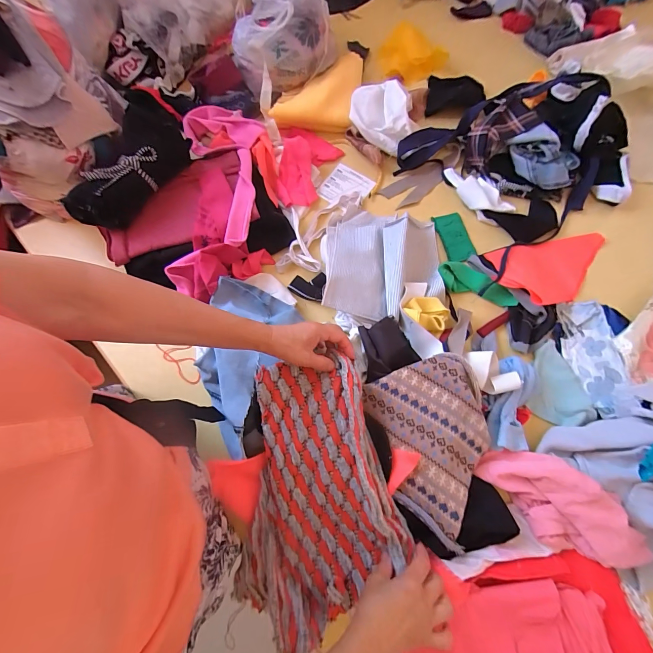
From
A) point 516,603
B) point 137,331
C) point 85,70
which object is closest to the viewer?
point 137,331

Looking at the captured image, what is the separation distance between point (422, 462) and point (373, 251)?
346mm

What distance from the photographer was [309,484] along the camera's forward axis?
0.465m

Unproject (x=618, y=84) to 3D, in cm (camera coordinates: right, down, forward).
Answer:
(52.9, -43.8, 58.9)

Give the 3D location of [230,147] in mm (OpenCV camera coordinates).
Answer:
(-194, -360, 654)

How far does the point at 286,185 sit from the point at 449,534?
652 millimetres

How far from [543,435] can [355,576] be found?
343mm

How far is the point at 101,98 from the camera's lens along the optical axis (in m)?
0.569

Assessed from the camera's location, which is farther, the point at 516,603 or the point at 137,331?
the point at 516,603

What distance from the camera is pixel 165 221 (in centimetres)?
57.0

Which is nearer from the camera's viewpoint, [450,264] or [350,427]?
[350,427]

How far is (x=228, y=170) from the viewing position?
620 mm

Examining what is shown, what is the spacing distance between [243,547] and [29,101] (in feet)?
2.306

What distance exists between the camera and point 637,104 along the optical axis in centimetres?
62.6

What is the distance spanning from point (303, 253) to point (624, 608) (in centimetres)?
68.5

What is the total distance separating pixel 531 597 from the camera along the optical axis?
0.413m

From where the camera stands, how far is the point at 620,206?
60.5 centimetres

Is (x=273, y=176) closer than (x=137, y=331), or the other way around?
(x=137, y=331)

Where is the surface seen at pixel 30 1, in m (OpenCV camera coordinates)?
(-0.414, -0.454, 0.455)

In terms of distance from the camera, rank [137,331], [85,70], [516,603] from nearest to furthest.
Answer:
[137,331] < [516,603] < [85,70]

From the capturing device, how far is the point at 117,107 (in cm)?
59.6

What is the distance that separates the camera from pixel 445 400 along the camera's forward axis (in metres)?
0.458

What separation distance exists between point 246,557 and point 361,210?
61.0cm
